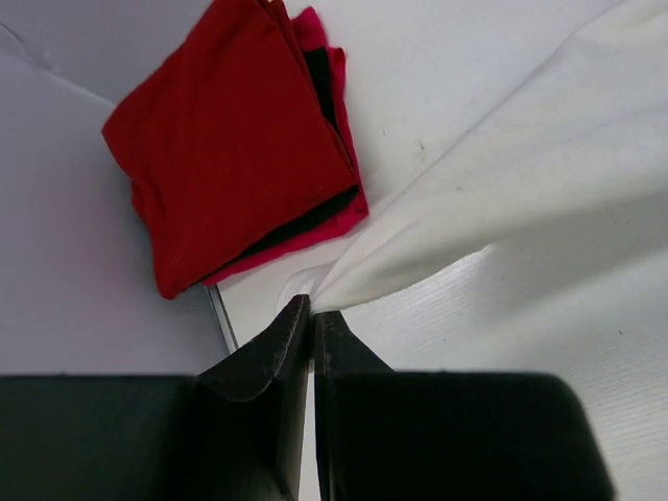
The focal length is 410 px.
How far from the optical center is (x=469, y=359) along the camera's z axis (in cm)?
35.8

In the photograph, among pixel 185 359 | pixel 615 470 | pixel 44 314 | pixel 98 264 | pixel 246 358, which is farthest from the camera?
pixel 185 359

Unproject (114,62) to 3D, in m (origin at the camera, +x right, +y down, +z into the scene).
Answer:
(-0.289, -0.262, 0.541)

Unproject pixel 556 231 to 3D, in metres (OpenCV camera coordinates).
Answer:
(0.187, -0.021, 0.333)

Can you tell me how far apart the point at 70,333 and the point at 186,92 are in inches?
10.47

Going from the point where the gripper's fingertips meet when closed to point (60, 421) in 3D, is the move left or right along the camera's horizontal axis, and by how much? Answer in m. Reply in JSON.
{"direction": "left", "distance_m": 0.016}

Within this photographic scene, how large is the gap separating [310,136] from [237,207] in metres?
0.096

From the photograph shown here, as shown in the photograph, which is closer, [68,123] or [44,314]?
[44,314]

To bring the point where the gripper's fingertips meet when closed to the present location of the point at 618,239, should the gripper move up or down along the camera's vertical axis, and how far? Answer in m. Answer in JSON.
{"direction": "up", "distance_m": 0.030}

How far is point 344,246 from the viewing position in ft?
1.385

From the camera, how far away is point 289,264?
0.453 meters

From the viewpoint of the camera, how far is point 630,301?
307mm

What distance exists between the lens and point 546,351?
13.02 inches

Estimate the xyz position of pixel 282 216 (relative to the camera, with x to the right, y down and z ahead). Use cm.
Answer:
(-4.4, -3.7, 37.8)

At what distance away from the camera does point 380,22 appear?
42.5 cm

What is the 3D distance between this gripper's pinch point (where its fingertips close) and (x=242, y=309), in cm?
34.7

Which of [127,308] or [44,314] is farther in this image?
[127,308]

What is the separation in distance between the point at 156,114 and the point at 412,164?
28.7 centimetres

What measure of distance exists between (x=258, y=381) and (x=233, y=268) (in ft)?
1.315

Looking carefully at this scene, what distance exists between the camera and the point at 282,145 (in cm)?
37.1

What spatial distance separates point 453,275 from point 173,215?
0.997 feet

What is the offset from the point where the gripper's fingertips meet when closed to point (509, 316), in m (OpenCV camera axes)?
(0.159, 0.034, 0.196)

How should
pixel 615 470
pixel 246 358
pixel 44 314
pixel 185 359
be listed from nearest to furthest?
1. pixel 246 358
2. pixel 615 470
3. pixel 44 314
4. pixel 185 359

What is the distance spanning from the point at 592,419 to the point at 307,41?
0.447m

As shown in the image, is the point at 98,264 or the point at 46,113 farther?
the point at 46,113

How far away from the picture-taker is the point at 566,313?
1.069ft

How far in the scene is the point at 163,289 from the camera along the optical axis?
0.435 metres
